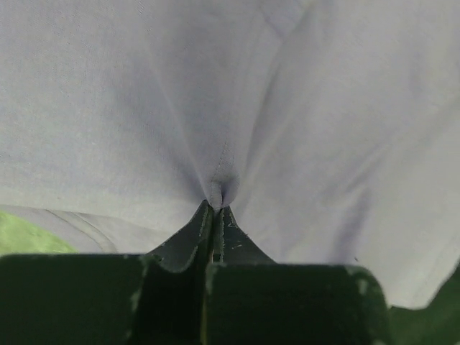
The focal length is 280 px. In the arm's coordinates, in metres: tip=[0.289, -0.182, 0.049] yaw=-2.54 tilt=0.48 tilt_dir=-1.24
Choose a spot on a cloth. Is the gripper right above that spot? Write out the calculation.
Cloth: pixel (304, 114)
Spot straight below the gripper: (212, 177)
Gap right in the image ~ 0.060 m
Gap up in the image ~ 0.039 m
Image right, in the arm's axes = (cos(yaw), sin(yaw)) = (cos(-2.54), sin(-2.54)) = (-0.824, -0.566)
Image up, in the arm's axes = (-sin(yaw), cos(yaw)) = (0.566, -0.824)
Move = gap right * image right + gap up * image up = 0.060 * (-0.824, -0.566) + 0.039 * (0.566, -0.824) = (-0.027, -0.066) m
Target = tip + move = (0.289, -0.182) + (-0.027, -0.066) = (0.262, -0.248) m
Length of the move = sqrt((-0.027)**2 + (-0.066)**2) = 0.071 m
Lined up (within 0.02 m)? 0.071 >= 0.02, so no
